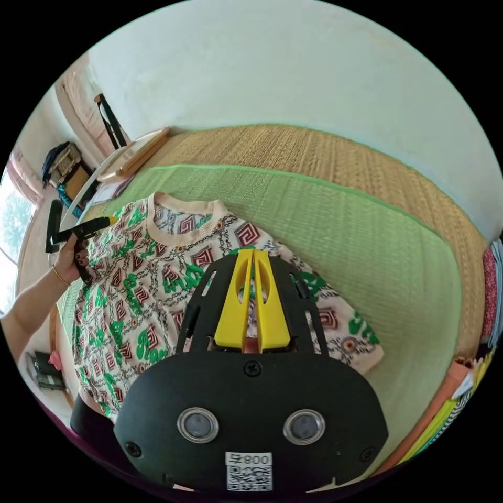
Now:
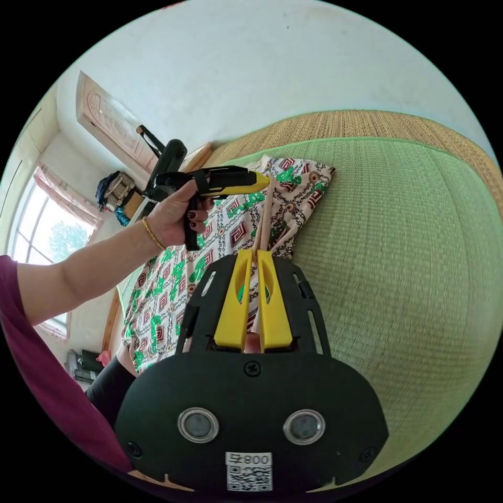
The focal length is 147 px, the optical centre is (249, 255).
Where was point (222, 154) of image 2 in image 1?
[178, 149]
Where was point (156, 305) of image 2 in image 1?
[107, 359]
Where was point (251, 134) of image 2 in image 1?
[217, 131]
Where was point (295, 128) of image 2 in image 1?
[275, 143]
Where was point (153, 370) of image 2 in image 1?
on the gripper
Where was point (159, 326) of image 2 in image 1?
[117, 384]
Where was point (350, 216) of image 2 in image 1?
hidden
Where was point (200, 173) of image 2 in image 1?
moved
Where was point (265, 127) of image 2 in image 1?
[237, 126]
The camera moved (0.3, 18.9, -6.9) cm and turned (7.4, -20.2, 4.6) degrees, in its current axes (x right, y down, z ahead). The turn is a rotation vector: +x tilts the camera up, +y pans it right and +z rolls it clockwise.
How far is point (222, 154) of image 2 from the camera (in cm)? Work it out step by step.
In image 1: (178, 149)
Lens distortion: too large to triangulate
Estimated depth ~ 64.5 cm
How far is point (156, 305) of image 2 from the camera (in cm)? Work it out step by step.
In image 1: (107, 359)
Lens distortion: too large to triangulate
Estimated depth ~ 35.3 cm
